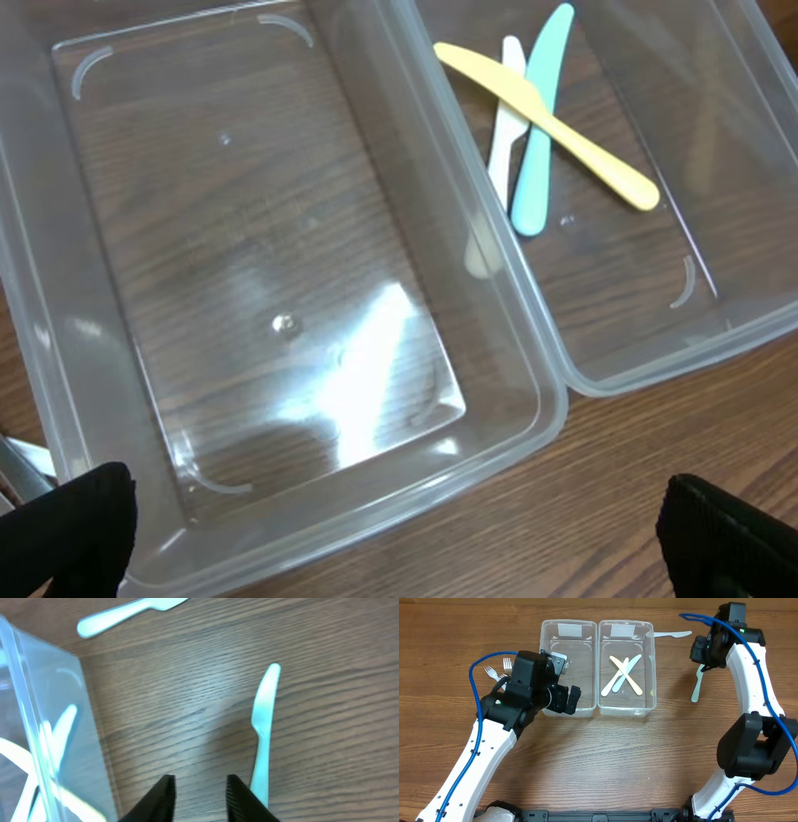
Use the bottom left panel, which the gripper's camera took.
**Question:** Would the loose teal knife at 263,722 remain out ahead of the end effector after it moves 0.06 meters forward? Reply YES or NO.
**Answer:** YES

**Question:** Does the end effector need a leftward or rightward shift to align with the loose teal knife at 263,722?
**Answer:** I'd say right.

